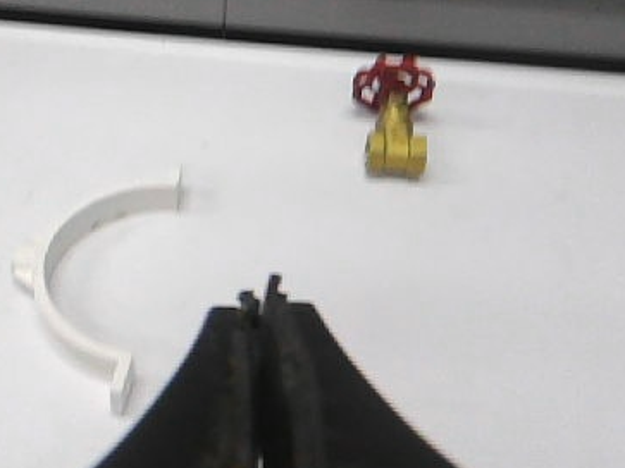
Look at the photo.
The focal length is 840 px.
How far from the camera would you say the spot at (563, 186) is? No need to be exact. Write numbers in words.
Answer: Fifty-two centimetres.
How far from the camera would you say the spot at (173, 405) is? No need to be exact. Write numbers in words.
Answer: Nine centimetres.
How far from the camera would you say the spot at (317, 425) is? No need to be exact. Write numbers in words.
Answer: Nine centimetres.
